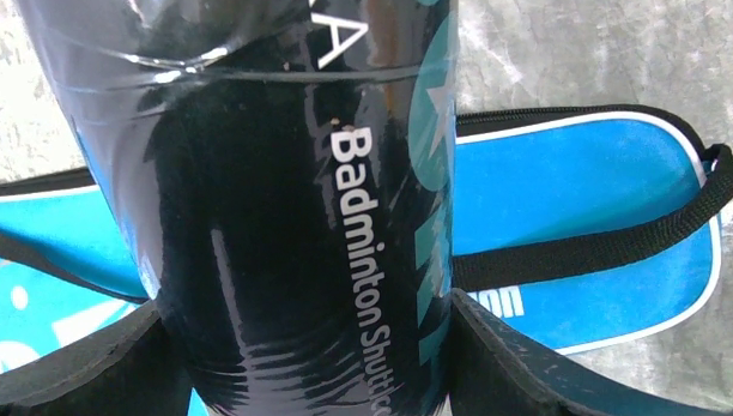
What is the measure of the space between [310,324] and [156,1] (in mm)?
56

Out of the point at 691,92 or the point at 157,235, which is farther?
the point at 691,92

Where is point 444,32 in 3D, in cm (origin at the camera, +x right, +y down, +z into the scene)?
(1.2, -2.7, 8.4)

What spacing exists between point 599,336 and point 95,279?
0.982 ft

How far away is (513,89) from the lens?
10.20 inches

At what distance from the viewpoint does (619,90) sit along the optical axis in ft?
0.81

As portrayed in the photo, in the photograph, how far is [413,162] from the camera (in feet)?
0.28

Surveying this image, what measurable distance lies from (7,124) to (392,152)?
1.249 ft

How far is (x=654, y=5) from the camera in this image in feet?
0.79

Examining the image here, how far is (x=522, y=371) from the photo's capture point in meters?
0.09

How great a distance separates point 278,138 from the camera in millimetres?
75

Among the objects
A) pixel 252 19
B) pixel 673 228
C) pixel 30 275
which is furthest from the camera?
pixel 30 275

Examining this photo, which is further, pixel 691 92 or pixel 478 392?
pixel 691 92

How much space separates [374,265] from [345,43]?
0.124 feet

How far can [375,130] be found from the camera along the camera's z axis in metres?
0.08

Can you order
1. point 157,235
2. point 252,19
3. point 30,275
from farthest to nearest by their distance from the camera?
point 30,275 > point 157,235 > point 252,19

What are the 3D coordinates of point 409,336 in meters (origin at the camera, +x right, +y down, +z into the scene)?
(0.008, 0.026, 0.103)

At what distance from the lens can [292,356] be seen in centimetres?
9.5

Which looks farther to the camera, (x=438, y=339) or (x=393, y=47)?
(x=438, y=339)

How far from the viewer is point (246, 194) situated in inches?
3.12

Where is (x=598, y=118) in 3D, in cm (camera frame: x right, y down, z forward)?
(10.0, -3.9, 23.0)

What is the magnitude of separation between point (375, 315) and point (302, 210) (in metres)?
0.03

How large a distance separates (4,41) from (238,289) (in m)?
0.37
